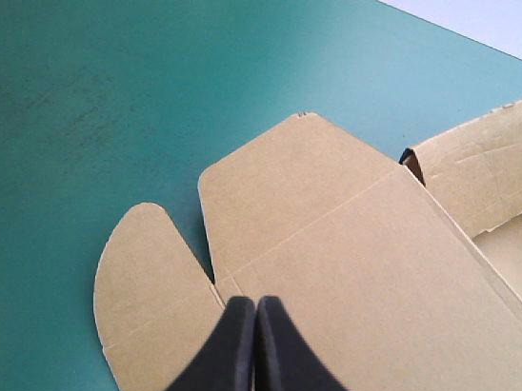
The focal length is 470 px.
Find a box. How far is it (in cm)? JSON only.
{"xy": [314, 219], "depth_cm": 38.8}
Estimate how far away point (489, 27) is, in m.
0.66
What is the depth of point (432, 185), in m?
0.40
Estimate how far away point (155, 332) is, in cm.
37.8
